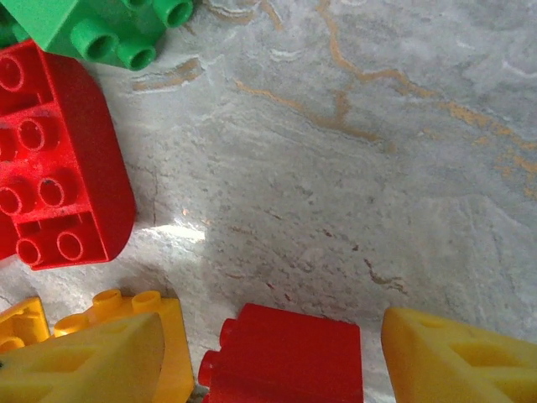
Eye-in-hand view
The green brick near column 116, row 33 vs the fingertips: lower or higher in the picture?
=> The green brick near column 116, row 33 is higher in the picture.
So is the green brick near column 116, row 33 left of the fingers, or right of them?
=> Confirmed: left.
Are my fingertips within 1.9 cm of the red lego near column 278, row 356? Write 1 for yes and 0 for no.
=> 1
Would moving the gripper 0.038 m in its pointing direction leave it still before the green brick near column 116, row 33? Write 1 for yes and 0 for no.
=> 0
